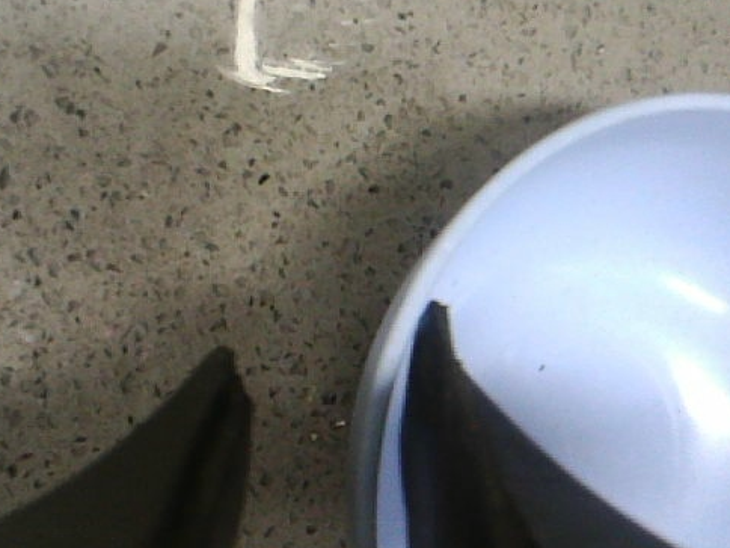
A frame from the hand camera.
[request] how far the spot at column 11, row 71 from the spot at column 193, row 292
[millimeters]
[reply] They're about 60 mm apart.
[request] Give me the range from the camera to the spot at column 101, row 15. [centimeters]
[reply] About 15.8 cm.
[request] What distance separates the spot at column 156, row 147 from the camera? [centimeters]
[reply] The camera is 15.9 cm from the spot at column 156, row 147.
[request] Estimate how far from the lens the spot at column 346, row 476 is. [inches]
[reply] About 6.5 in.
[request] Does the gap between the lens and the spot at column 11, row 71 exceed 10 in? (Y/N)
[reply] N.
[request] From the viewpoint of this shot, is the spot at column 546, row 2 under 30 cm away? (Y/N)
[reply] Y.
